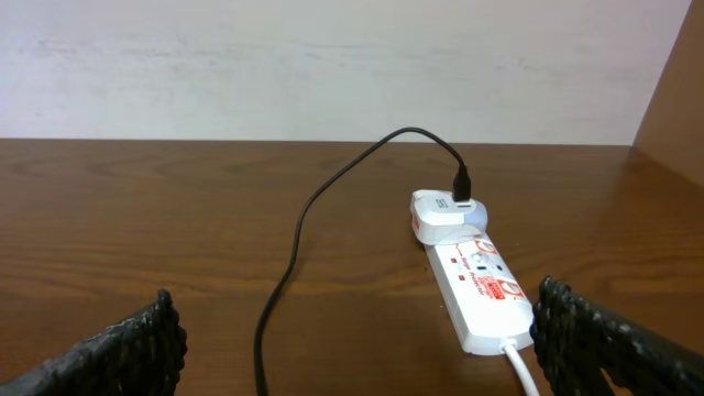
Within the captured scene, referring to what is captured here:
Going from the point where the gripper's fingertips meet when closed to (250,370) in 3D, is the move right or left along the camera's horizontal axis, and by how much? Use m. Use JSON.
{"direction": "left", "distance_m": 0.071}

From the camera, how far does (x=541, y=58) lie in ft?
1.84

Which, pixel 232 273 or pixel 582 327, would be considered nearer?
pixel 582 327

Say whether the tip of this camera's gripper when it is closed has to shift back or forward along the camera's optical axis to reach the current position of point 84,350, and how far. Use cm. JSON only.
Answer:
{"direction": "back", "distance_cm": 2.6}

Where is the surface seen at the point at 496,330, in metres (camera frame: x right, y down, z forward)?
(0.110, 0.100, 0.264)

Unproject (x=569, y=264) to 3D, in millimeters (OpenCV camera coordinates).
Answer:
(228, 71, 367)

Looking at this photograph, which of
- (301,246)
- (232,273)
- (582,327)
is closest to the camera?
(582,327)

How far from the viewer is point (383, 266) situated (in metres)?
0.35

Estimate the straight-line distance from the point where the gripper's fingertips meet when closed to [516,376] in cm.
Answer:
22.5

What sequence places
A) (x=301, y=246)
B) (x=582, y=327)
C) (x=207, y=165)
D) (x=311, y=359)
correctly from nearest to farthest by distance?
(x=582, y=327) → (x=311, y=359) → (x=301, y=246) → (x=207, y=165)

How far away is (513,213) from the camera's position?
1.457 ft

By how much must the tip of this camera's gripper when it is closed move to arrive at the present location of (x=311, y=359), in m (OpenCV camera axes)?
(-0.027, 0.087, 0.172)

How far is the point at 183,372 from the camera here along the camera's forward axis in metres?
0.25

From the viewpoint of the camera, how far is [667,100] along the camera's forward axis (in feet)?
1.88

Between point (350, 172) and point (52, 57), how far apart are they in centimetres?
48.0

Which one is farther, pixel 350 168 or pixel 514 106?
pixel 514 106

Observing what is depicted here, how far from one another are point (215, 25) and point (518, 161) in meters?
0.51

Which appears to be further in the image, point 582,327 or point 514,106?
point 514,106

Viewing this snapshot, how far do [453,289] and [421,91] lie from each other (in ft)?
1.25

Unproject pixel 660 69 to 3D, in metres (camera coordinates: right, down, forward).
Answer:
(0.509, -0.207, 0.577)

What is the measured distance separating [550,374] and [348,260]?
0.28 meters

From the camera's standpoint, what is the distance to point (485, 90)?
23.03 inches

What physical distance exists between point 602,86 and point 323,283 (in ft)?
1.89

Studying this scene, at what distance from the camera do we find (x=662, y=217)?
17.63 inches

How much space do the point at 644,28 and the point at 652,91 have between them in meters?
0.12

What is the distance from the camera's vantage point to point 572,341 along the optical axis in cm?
7.2

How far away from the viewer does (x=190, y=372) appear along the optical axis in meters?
0.26
